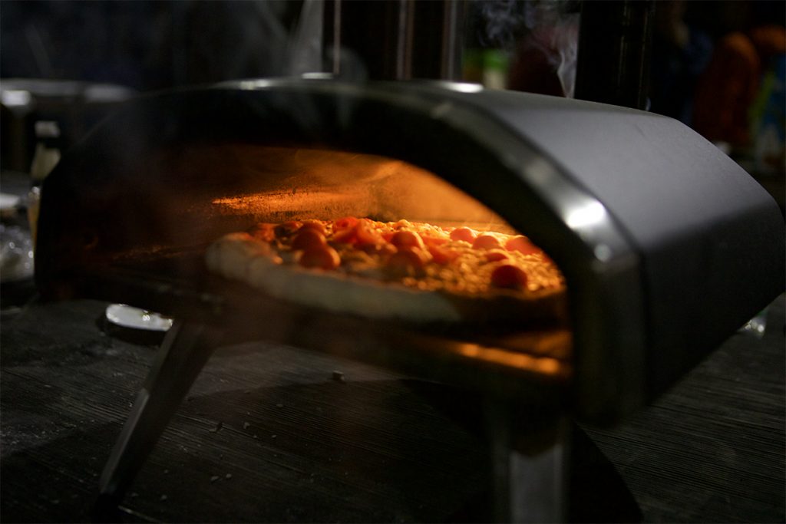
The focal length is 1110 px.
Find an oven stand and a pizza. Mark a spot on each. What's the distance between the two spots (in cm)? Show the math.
Oven stand: pixel (154, 407), depth ≈ 89.9 cm
Pizza: pixel (394, 270), depth ≈ 81.9 cm
Difference across the image ≈ 22.3 cm
Depth difference = 89.9 - 81.9 = 8.0 cm
Total distance = sqrt(difference across the image^2 + depth difference^2) = sqrt(22.3^2 + 8.0^2) = 23.7 cm
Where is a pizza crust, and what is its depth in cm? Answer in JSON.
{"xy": [368, 289], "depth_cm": 77.4}
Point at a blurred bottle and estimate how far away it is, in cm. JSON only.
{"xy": [41, 167], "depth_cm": 143.7}
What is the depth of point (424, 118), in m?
0.74
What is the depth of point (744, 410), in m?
1.11
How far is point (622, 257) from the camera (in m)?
0.71
